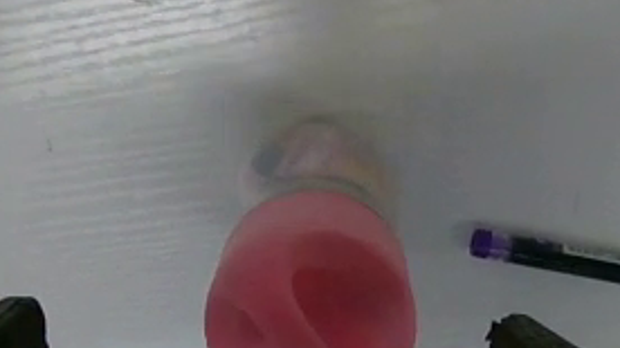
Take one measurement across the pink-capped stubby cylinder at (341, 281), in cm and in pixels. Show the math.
True size ≈ 4.0 cm
Endpoints: (228, 246), (415, 304)
Apparent size = √((415 − 228)² + (304 − 246)²) = 196 px
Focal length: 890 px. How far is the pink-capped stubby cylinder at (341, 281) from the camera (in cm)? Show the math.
Distance = focal length × true size / apparent size = 890 × 4.0 / 196 = 18.2 cm
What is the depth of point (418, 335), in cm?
30.1
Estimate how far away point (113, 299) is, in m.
0.301
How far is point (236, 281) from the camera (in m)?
0.172
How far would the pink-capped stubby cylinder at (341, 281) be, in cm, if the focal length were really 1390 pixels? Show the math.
Distance = focal length × true size / apparent size = 1390 × 4.0 / 196 = 28.4 cm
